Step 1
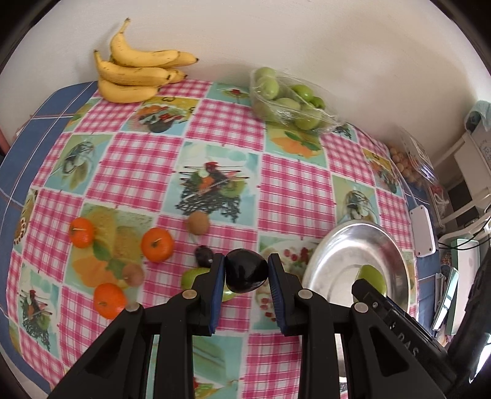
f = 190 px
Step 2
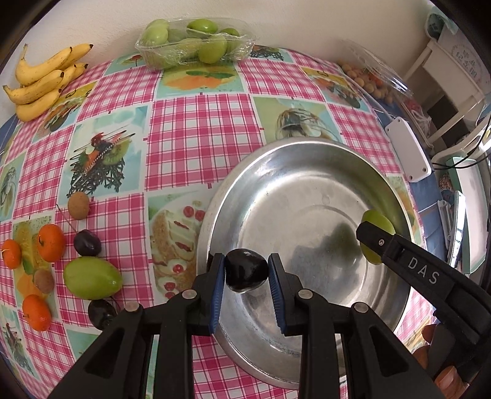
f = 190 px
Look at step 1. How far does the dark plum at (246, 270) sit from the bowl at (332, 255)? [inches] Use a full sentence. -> The 3D distance between the bowl at (332, 255) and the dark plum at (246, 270) comes to 7.0 inches.
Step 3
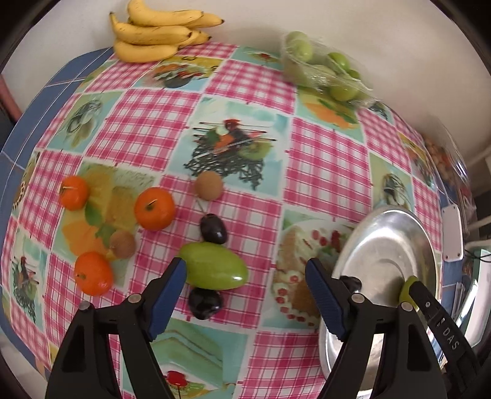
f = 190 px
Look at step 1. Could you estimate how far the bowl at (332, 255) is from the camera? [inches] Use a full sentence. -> From where the picture was taken, the bowl at (332, 255) is about 9.4 inches away.
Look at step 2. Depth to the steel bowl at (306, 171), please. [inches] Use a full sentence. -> The steel bowl at (306, 171) is at a depth of 7.3 inches.
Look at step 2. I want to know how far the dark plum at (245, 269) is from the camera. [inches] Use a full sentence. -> Measured from the camera, the dark plum at (245, 269) is 4.4 inches away.
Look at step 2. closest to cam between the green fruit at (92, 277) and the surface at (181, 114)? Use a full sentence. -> Of the green fruit at (92, 277) and the surface at (181, 114), the lower depth value goes to the green fruit at (92, 277).
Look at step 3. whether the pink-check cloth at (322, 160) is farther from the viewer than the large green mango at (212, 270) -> Yep.
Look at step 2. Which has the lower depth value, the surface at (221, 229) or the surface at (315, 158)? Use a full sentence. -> Depth-wise, of the surface at (221, 229) and the surface at (315, 158), the nearer is the surface at (221, 229).
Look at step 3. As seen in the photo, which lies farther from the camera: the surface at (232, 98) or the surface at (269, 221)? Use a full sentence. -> Of the two, the surface at (232, 98) and the surface at (269, 221), the farther is the surface at (232, 98).
